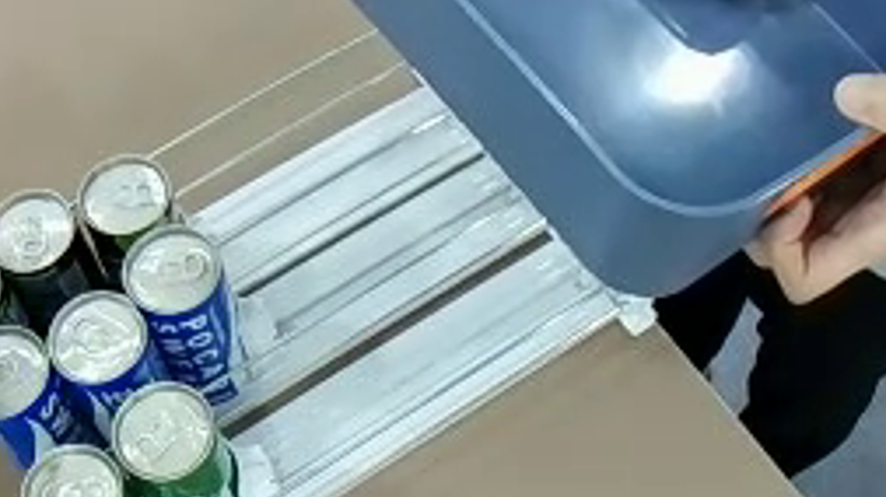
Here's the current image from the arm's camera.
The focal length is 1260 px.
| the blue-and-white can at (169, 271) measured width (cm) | 4.6 |
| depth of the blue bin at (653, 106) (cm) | 58.5 |
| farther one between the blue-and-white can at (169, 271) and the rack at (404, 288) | rack |
